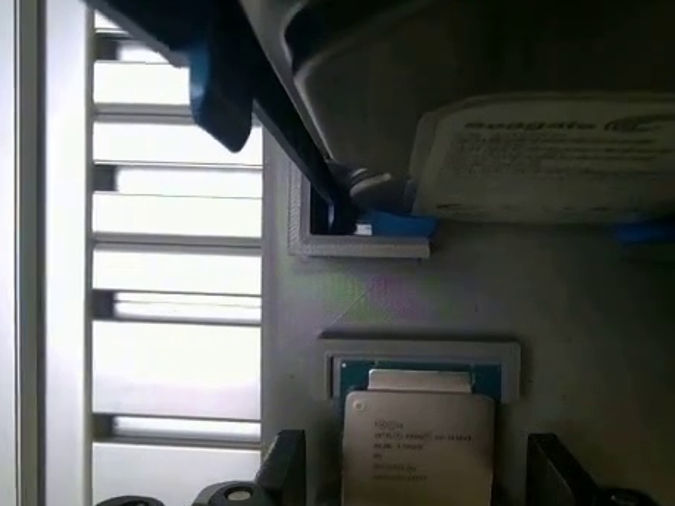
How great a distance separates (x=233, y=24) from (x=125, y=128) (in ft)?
0.504

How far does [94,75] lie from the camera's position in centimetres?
18.7

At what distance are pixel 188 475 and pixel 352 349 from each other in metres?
0.072

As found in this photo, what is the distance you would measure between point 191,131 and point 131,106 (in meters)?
0.021

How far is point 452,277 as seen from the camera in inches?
6.65

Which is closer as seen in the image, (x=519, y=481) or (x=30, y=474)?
(x=519, y=481)

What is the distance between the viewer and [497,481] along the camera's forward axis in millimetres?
166

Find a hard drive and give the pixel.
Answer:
[634,159]

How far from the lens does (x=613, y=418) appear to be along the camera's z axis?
0.165m

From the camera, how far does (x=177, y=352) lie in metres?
0.186

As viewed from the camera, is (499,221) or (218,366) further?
(218,366)

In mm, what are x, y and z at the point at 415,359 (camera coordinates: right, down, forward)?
(22, 30, 162)

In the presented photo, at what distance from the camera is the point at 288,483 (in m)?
0.120

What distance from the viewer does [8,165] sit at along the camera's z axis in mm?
187

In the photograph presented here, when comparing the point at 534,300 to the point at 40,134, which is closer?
the point at 534,300

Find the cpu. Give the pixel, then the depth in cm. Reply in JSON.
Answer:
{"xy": [418, 456], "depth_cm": 15.7}

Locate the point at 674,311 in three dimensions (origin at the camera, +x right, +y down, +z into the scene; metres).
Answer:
(0.099, 0.017, 0.163)

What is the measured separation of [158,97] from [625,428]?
0.175 meters

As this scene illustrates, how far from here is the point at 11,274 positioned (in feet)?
0.614
